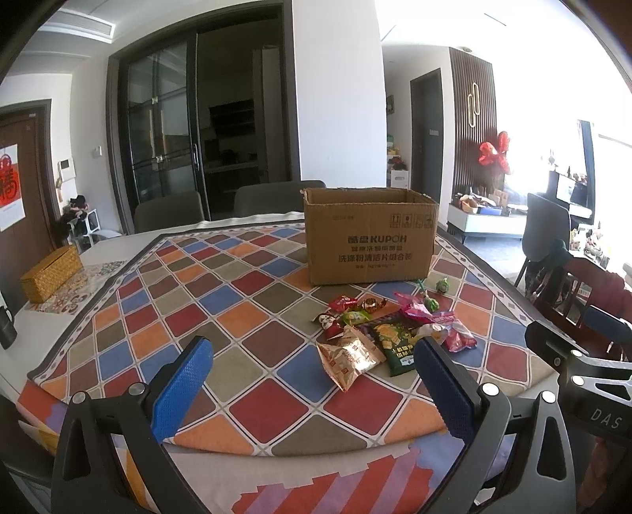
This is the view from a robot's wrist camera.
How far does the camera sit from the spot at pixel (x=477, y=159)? About 2.12 m from the camera.
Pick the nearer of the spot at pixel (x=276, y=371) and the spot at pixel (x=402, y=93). Pretty sure it's the spot at pixel (x=276, y=371).
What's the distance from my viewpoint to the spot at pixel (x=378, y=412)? Roughly 0.22 m from the viewpoint.
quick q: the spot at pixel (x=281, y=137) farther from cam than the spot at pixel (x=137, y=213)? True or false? True.
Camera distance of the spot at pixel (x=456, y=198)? It's roughly 2.26 m from the lens.
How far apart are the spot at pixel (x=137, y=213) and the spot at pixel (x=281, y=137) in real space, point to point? 1.09 m
